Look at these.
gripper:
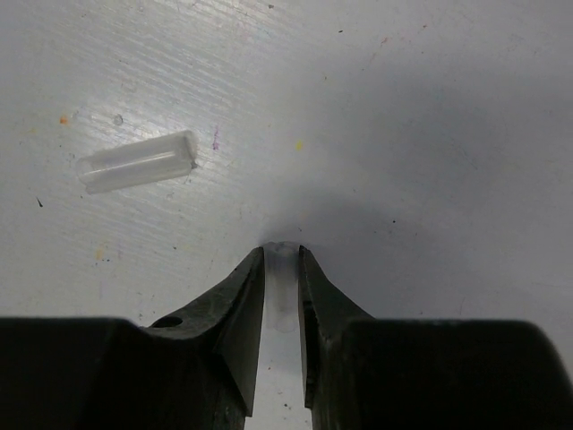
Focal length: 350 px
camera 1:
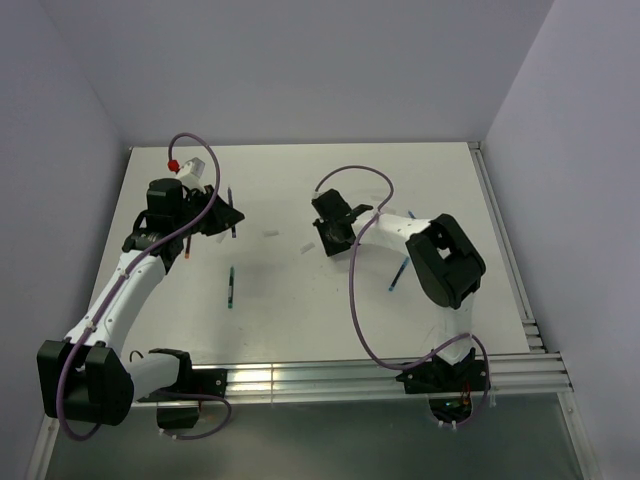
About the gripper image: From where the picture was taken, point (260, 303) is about 14.2 centimetres away.
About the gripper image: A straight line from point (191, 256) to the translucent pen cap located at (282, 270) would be 4.0 centimetres long.
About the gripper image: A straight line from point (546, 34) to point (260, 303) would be 13.8 centimetres long.
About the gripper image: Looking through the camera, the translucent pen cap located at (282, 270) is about 15.3 centimetres away.
